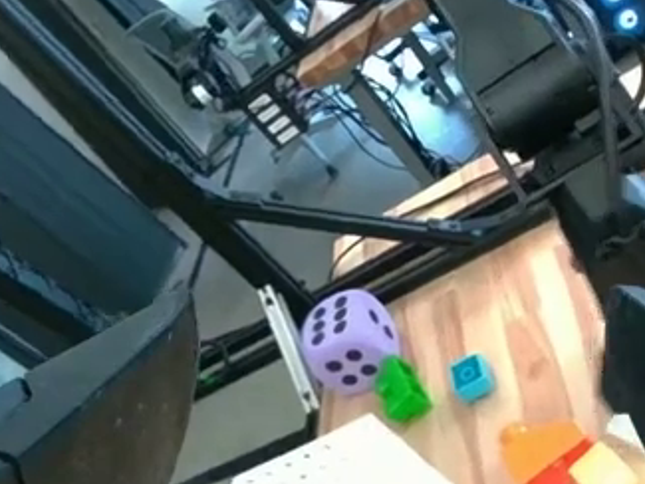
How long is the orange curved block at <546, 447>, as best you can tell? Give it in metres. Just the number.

0.060

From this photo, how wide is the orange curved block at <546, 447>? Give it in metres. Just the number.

0.037

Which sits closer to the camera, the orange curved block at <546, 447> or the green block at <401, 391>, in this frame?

orange curved block

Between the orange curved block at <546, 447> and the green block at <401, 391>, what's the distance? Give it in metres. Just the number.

0.171

